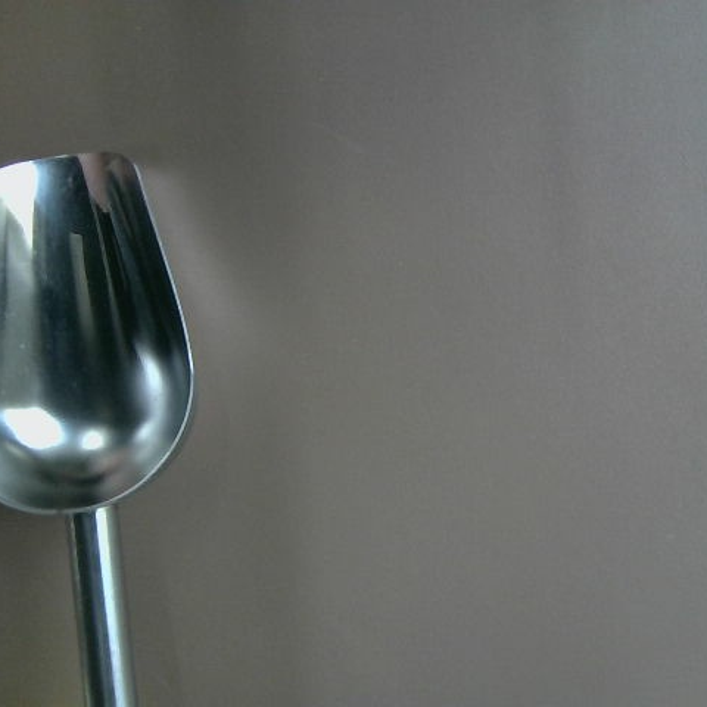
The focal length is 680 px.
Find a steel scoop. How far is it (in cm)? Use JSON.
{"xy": [80, 349], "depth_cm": 27.8}
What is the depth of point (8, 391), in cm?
27.2
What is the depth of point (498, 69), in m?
0.29
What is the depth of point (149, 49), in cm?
28.8
